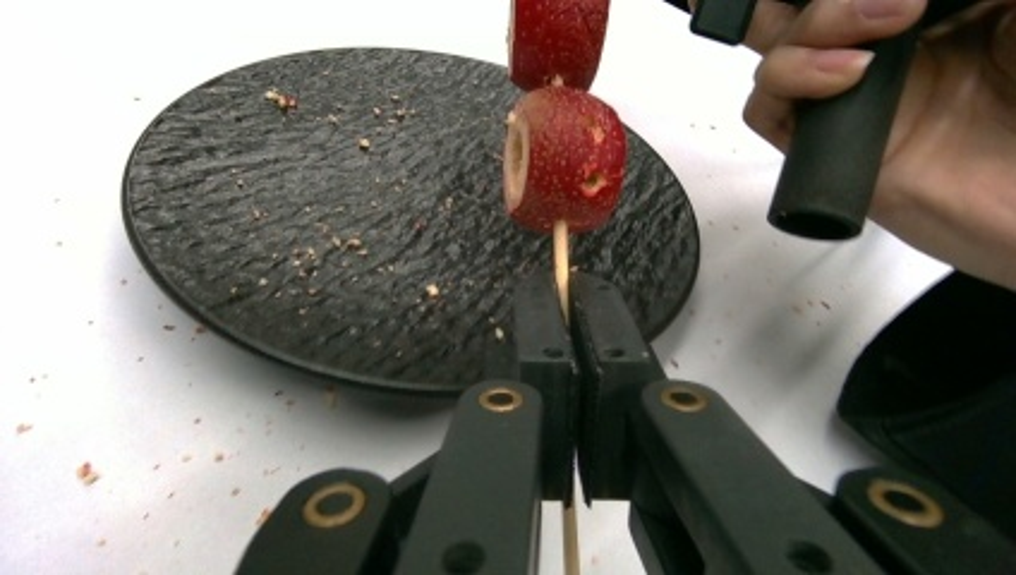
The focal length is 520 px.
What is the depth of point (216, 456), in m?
0.133
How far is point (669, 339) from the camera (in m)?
0.194
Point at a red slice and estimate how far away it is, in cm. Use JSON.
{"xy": [566, 142], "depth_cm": 9.4}
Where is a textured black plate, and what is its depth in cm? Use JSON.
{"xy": [298, 231], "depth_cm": 17.8}
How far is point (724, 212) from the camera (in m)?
0.263
